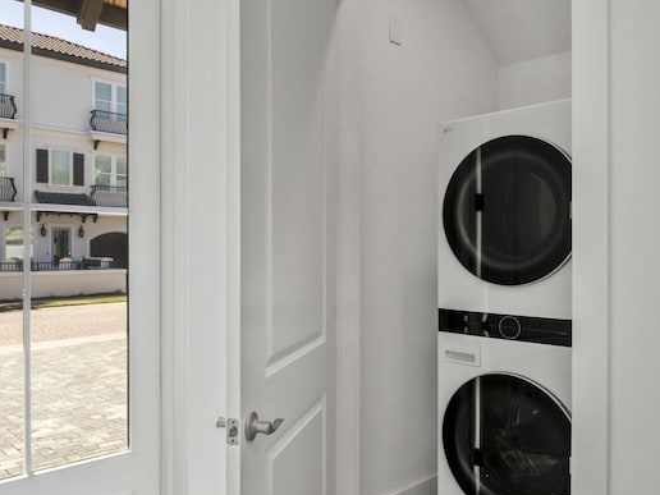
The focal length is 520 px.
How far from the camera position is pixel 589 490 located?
3.38ft

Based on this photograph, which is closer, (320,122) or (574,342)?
(574,342)

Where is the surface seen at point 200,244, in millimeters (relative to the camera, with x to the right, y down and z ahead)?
(-317, -6, 1259)

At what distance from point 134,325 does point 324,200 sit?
2.20 feet

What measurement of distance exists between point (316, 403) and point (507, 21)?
2.17 metres

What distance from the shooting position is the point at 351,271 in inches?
74.8

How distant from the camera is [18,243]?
46.3 inches

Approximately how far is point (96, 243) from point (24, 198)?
195mm

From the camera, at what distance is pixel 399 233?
7.46 feet

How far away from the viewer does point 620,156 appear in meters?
1.01

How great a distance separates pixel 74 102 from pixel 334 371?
1.17m

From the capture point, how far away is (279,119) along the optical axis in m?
1.23

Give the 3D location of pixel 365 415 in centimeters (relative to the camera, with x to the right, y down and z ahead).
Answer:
(14, 67, 208)

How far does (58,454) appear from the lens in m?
1.21

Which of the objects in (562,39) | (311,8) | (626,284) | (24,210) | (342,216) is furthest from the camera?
(562,39)

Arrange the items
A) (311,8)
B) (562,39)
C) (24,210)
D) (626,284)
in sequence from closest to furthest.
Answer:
(626,284) → (24,210) → (311,8) → (562,39)

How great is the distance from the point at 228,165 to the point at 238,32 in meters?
0.25

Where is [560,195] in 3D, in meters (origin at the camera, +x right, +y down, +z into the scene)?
(0.74, -0.17, 1.70)

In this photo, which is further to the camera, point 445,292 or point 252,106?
point 445,292

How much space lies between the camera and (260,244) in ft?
3.67

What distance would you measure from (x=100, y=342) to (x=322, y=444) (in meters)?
0.74

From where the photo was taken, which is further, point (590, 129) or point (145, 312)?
point (145, 312)

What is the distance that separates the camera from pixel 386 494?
2.18m
